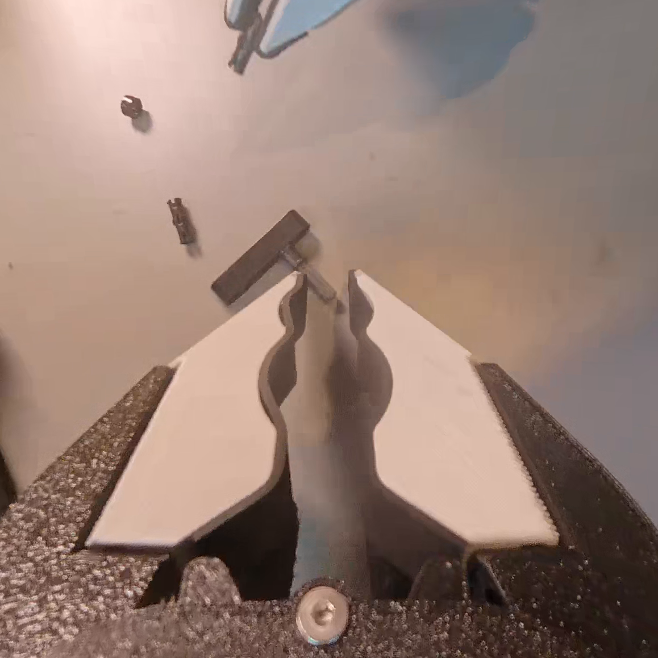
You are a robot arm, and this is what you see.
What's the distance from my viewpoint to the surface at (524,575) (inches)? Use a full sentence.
From the lens, the surface at (524,575) is about 2.4 inches away.
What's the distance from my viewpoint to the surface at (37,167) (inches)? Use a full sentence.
From the lens, the surface at (37,167) is about 6.7 inches away.
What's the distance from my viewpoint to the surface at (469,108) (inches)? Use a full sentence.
From the lens, the surface at (469,108) is about 6.3 inches away.
